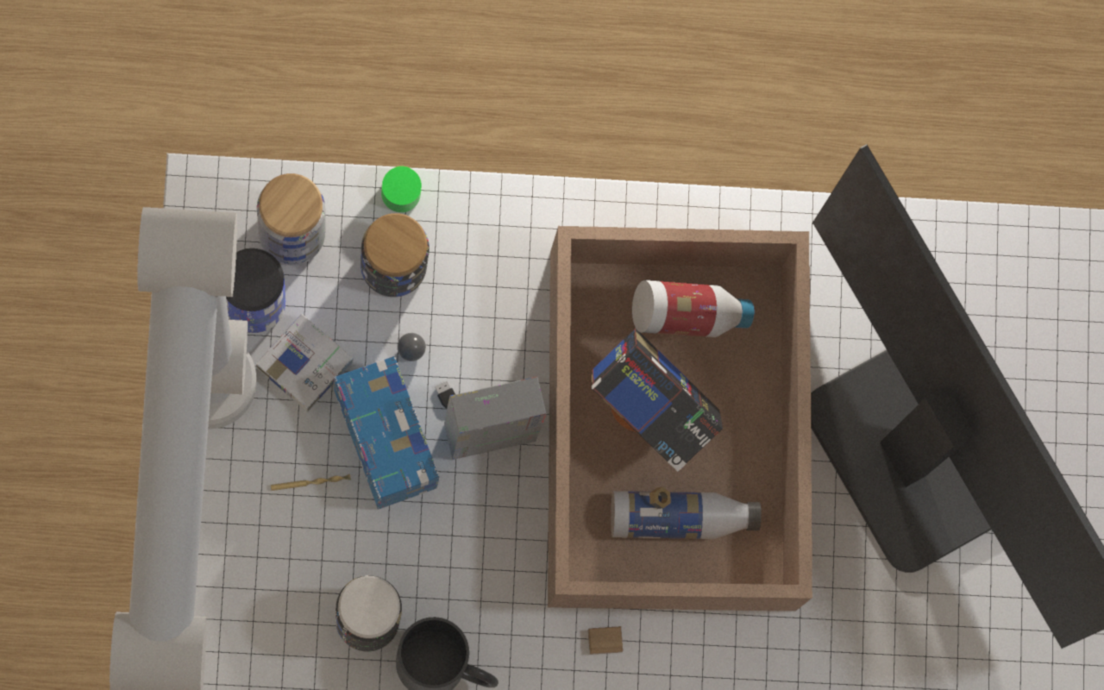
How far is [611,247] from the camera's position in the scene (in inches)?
134.87

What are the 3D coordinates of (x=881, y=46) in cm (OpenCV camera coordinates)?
(45.1, -40.8, 450.4)

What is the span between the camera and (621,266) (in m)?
3.502

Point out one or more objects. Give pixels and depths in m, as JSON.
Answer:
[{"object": "jar", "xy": [291, 218], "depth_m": 3.349}, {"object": "bottle", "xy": [680, 516], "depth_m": 3.407}]

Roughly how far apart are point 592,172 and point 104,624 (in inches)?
34.85

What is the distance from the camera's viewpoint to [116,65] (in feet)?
14.523

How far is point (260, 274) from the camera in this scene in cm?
335.3

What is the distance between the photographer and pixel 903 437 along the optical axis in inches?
132.78

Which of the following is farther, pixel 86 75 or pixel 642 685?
pixel 86 75

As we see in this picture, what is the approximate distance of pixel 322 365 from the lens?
3438mm

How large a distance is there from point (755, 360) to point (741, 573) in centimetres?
22.8

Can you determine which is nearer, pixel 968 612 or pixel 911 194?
pixel 968 612

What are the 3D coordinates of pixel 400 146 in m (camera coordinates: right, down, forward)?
(-0.203, -0.267, 4.432)

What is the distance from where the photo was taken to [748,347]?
3.495 metres

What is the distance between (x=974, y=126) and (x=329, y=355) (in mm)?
1361

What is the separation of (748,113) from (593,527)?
116.5cm

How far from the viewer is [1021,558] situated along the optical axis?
3.289 m
